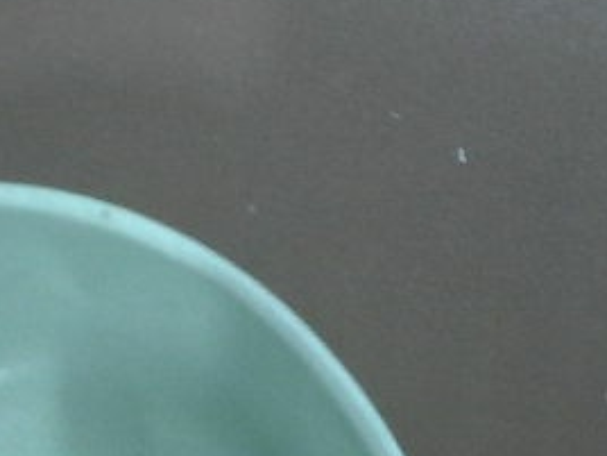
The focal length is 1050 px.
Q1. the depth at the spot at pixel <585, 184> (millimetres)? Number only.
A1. 179

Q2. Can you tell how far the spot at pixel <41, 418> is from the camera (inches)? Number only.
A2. 7.2

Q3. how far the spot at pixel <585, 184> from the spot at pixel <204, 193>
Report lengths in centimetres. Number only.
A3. 6.7

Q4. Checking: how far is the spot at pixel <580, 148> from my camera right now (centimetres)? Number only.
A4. 17.9

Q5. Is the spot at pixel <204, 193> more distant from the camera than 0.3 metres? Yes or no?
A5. no

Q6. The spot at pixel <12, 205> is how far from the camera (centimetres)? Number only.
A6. 14.9

